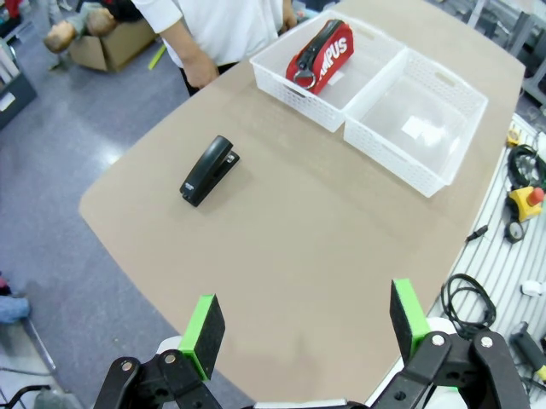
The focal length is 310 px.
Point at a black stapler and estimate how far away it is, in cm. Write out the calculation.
Position in the image: (218, 158)
Edge pixels: (186, 199), (231, 143)
Span in pixels = sqrt((231 - 186)^2 + (199 - 143)^2) = 72 px
True span ≈ 11.6 cm
Depth = focal length * true span / span in pixels = 310 * 11.6 / 72 = 49.9 cm
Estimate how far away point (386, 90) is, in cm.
60.7
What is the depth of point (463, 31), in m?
0.76
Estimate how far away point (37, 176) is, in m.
1.62
